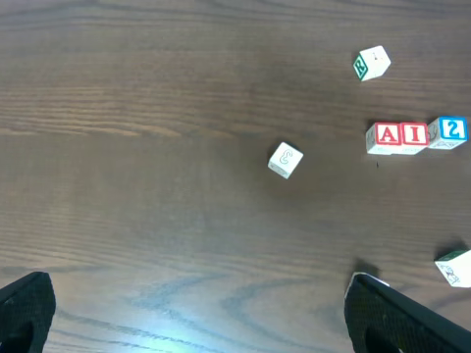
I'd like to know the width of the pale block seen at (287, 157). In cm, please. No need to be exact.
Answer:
~3 centimetres
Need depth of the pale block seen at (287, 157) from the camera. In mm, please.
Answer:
~389 millimetres
